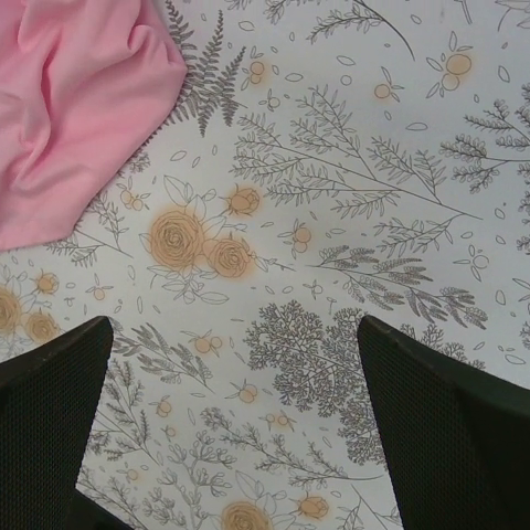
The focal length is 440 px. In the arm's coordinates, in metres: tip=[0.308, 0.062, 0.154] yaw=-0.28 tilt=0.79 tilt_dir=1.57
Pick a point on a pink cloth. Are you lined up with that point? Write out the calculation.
Pink cloth: pixel (59, 85)
Where the gripper would land if lowered vertically: (295, 273)
Error right in the image ~ -0.151 m
Error up in the image ~ 0.122 m
Image right, in the arm's axes = (cos(yaw), sin(yaw)) = (cos(-0.28), sin(-0.28)) = (0.961, -0.276)
Image up, in the arm's axes = (-sin(yaw), cos(yaw)) = (0.276, 0.961)
Move = error right * image right + error up * image up = -0.151 * (0.961, -0.276) + 0.122 * (0.276, 0.961) = (-0.111, 0.159) m
Goal = tip + move = (0.308, 0.062) + (-0.111, 0.159) = (0.197, 0.221) m
Length of the move = sqrt((-0.111)**2 + 0.159**2) = 0.194 m
Lined up (within 0.02 m)? 0.194 >= 0.02, so no
